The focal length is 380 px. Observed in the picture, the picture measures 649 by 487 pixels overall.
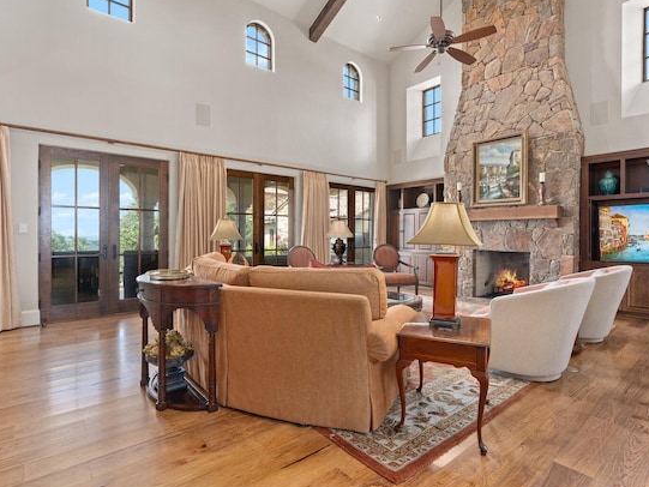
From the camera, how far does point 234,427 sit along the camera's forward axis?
2376mm

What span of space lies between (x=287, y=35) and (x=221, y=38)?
1458 mm

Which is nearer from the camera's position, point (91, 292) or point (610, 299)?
point (610, 299)

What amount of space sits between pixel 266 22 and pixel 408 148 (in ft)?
13.2

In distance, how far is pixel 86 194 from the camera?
537cm

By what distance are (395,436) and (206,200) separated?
16.5ft

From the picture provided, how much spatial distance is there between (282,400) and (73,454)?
3.77 feet

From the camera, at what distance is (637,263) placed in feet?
17.5

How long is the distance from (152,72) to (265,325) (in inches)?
203

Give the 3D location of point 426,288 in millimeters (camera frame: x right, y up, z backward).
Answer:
(2227, -978, -8090)

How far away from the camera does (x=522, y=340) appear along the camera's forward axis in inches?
118

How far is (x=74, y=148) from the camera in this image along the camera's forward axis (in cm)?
524

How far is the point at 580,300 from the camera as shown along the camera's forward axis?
9.55 feet

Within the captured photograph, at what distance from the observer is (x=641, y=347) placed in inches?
156

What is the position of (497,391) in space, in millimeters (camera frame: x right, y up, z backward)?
(1338, -1145, -2857)

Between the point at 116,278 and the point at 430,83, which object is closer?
the point at 116,278

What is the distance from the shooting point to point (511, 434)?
223 centimetres

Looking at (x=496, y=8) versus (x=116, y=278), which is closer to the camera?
(x=116, y=278)

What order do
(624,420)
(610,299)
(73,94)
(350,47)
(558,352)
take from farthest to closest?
(350,47) → (73,94) → (610,299) → (558,352) → (624,420)

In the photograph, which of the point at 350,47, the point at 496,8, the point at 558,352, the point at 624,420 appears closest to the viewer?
the point at 624,420

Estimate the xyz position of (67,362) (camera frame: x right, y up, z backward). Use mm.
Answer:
(-2380, -1109, -3587)

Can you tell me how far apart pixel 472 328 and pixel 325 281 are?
3.16 feet

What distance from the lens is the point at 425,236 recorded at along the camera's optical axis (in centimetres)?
227
